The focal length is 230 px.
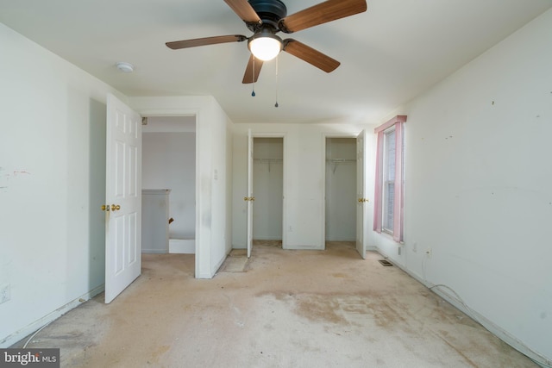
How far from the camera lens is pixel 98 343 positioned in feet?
5.59

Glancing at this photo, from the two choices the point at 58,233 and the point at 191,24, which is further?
the point at 58,233

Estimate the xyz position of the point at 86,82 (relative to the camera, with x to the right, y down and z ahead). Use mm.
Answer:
(-1852, -995, 2279)

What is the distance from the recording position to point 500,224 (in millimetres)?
1807

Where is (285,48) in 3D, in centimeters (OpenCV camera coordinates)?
(6, -85, 146)

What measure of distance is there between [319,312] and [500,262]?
4.88ft

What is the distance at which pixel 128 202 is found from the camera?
2.62 metres

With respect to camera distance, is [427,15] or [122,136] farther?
[122,136]

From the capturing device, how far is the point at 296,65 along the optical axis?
82.0 inches

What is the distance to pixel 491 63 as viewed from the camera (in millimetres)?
1887

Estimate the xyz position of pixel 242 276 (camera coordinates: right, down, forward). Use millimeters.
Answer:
(-421, 1170, 2955)

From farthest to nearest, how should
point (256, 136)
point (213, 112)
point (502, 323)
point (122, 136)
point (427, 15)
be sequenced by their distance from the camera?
point (256, 136), point (213, 112), point (122, 136), point (502, 323), point (427, 15)

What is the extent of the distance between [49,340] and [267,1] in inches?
107

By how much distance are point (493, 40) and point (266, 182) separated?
3761mm

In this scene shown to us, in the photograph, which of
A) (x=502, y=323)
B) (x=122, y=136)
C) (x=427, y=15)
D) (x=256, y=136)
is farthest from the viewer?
(x=256, y=136)

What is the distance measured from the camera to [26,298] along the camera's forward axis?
5.78 ft

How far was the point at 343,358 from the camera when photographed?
5.17 feet

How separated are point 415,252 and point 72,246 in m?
3.70

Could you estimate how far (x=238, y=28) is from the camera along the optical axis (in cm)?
165

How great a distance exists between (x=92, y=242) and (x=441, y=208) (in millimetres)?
3638

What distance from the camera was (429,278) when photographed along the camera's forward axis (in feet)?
8.56

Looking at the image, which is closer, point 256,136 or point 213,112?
point 213,112

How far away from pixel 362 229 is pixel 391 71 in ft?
7.89
